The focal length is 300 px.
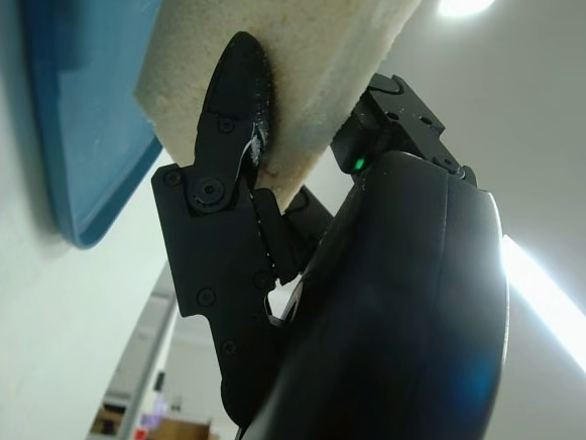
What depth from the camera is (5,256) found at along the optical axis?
135 millimetres

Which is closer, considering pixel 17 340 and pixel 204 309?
pixel 204 309

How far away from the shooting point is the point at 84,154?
0.170 m

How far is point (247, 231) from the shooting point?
78mm

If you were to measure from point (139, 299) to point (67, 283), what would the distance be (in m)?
0.302

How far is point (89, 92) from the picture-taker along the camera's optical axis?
0.505 ft

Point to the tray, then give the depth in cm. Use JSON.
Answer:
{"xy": [80, 116], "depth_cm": 15.2}

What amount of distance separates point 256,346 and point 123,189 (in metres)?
0.213

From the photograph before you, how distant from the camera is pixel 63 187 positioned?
0.482ft

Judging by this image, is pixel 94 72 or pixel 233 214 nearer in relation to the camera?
pixel 233 214

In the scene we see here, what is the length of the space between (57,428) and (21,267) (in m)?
0.237

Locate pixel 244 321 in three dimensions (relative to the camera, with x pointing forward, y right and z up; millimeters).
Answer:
(74, -12, -25)

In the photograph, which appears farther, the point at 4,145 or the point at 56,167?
the point at 56,167

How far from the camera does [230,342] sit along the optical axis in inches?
2.89

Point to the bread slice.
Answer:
(321,44)

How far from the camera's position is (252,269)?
0.077 m

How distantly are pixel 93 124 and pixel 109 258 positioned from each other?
156 mm

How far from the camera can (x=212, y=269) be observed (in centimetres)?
7.6

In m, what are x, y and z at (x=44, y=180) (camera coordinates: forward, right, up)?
(0.146, -0.121, 0.019)
